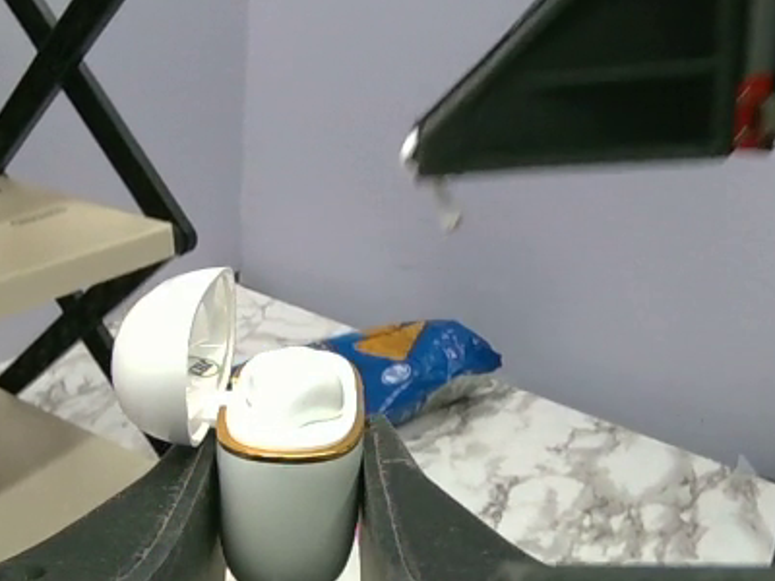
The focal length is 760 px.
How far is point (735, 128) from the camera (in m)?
0.198
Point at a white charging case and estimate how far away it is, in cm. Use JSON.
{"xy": [291, 421], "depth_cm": 11.0}
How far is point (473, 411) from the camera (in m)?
0.771
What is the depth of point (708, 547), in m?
0.607
